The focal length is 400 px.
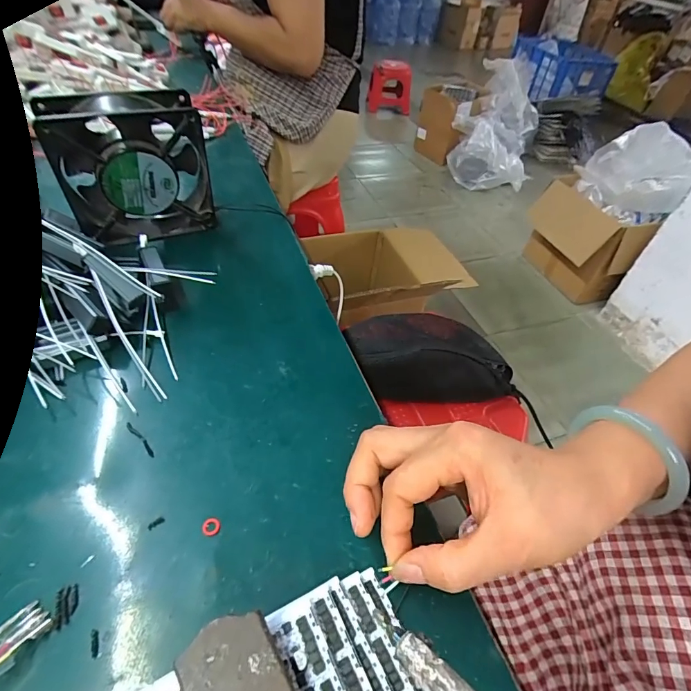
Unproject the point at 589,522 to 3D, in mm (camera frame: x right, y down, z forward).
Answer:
(114, 83, 189)

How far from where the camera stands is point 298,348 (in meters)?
0.32

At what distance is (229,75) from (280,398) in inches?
33.65

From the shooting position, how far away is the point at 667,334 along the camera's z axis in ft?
4.45

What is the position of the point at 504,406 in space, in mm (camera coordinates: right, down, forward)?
(234, 89, 593)

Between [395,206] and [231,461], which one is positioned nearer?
[231,461]

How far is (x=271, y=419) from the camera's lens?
0.28 metres

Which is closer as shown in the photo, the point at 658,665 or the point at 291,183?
the point at 658,665

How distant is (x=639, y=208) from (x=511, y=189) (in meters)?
0.95

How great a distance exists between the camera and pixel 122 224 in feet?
1.25

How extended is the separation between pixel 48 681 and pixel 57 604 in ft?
0.10

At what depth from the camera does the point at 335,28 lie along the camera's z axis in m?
0.80

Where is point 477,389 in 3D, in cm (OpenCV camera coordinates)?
(18.8, 6.3, 57.3)

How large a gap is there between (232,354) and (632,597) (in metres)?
0.31

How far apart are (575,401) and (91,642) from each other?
1.38 meters

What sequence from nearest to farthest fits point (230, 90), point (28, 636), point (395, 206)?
point (28, 636) → point (230, 90) → point (395, 206)

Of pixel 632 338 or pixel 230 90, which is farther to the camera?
pixel 632 338

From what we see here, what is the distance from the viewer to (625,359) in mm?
1412

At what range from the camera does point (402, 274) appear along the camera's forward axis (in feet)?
4.01

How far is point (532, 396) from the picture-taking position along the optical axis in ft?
4.25

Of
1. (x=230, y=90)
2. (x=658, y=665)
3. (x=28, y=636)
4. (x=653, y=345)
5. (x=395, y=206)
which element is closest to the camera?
(x=28, y=636)

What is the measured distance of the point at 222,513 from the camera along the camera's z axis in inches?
9.21

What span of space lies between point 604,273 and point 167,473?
169.9 cm
